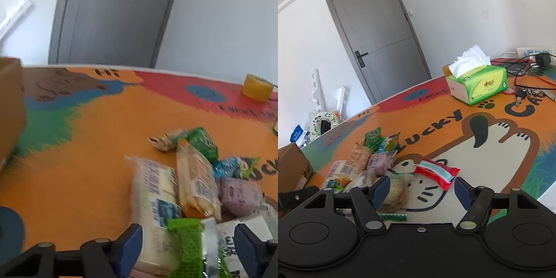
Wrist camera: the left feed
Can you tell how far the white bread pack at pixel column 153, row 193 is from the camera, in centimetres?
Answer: Depth: 21.1 cm.
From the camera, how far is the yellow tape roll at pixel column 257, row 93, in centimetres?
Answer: About 61.1 cm from the camera.
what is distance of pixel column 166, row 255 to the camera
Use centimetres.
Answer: Estimated at 16.4 cm.
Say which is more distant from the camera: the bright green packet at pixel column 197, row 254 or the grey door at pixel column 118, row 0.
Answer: It's the grey door.
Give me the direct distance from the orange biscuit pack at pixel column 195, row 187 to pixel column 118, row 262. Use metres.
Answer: roughly 0.136 m
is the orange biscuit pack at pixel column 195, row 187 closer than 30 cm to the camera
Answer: Yes
